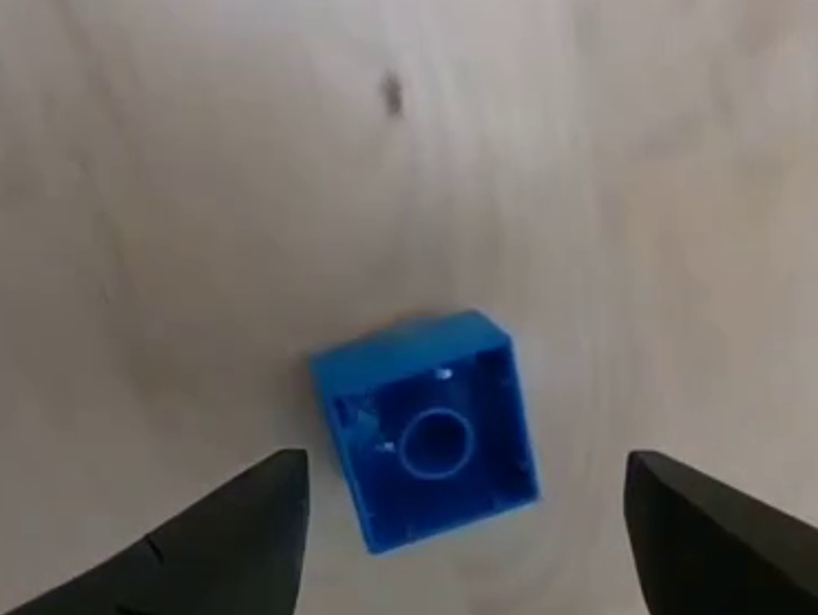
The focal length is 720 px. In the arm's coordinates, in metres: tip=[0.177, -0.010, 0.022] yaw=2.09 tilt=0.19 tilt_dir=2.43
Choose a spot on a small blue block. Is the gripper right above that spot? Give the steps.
Small blue block: pixel (427, 434)
Where the gripper would land: (433, 416)
Error right in the picture ≈ -0.001 m
Error up in the picture ≈ -0.004 m
Picture right, in the arm's axes = (cos(yaw), sin(yaw)) = (cos(2.09), sin(2.09)) = (-0.496, 0.868)
Picture up, in the arm's axes = (-sin(yaw), cos(yaw)) = (-0.868, -0.496)
Move = error right × picture right + error up × picture up = -0.001 × (-0.496, 0.868) + (-0.004) × (-0.868, -0.496) = (0.004, 0.001) m
New position = tip + move = (0.177, -0.010) + (0.004, 0.001) = (0.181, -0.009) m
Length of the move = √(0.004² + 0.001²) = 0.004 m
Lined up (within 0.02 m)? 0.004 < 0.02, so yes
